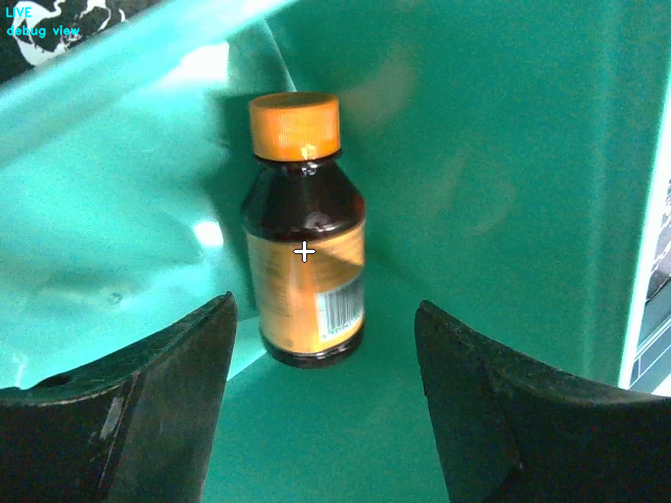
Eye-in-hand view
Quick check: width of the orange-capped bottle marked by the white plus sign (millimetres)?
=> 42
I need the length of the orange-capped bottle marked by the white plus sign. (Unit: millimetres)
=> 99
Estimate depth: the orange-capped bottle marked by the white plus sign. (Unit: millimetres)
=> 139
